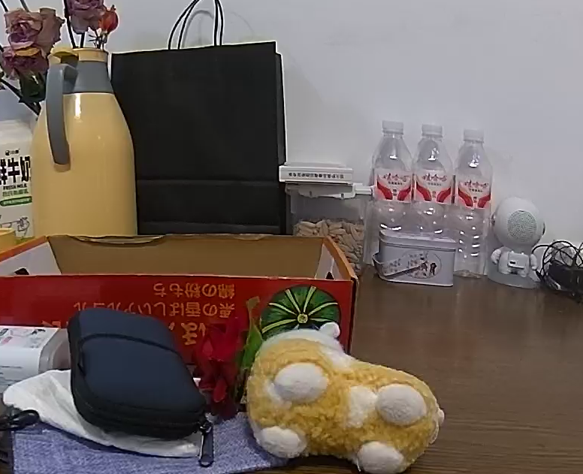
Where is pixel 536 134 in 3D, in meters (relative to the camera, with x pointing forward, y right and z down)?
(0.848, 0.403, -0.187)

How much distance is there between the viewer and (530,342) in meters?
0.530

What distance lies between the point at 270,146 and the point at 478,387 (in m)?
0.466

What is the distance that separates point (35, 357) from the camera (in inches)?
12.22

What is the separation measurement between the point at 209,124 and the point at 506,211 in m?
0.452

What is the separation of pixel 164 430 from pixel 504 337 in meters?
0.398

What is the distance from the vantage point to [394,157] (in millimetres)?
848

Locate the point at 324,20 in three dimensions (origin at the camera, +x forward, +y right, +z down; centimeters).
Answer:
(85.3, 6.6, -34.9)

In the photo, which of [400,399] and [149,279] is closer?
[400,399]

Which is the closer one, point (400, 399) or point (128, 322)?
point (400, 399)

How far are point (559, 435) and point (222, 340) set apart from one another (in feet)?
0.760

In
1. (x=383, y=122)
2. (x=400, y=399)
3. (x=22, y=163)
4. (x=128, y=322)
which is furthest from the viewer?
(x=383, y=122)

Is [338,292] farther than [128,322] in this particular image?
Yes

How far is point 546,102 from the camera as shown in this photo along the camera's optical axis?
84.0 centimetres

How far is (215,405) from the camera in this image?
31.6 centimetres

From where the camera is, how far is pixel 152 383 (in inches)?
10.70

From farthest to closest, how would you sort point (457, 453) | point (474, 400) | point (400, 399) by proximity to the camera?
point (474, 400), point (457, 453), point (400, 399)

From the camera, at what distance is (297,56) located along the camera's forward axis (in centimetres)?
86.5

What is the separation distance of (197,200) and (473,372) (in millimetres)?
482

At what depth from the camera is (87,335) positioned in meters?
0.309

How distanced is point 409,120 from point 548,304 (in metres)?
0.344

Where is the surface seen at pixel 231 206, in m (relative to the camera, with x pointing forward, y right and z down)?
(0.785, -0.083, -0.044)

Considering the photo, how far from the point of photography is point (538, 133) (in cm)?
84.9
